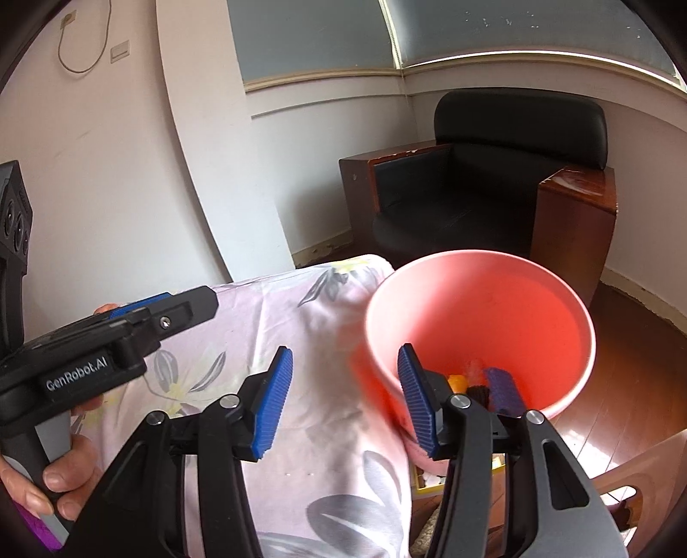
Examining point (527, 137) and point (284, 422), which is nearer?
point (284, 422)

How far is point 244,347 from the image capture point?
0.955ft

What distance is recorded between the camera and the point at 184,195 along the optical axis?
87.1 centimetres

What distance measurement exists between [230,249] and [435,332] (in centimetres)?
87.3

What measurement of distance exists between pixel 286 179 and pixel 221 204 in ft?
1.371

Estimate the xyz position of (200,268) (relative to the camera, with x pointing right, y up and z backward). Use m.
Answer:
(-0.626, 0.064, -1.030)

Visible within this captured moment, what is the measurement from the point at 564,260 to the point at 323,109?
1218 millimetres

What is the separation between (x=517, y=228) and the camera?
0.662 metres

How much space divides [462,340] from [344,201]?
47.08 inches

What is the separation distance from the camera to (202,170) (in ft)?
2.570

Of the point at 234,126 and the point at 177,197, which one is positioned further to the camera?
the point at 177,197

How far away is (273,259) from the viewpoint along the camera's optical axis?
108.2cm

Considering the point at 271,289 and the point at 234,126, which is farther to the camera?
the point at 234,126

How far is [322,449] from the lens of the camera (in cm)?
17.5

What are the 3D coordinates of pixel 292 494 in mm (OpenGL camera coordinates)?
(-38, -155, -145)

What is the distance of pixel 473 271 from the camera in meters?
0.297

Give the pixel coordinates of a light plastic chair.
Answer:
[635, 480]

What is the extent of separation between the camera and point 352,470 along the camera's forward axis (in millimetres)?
151
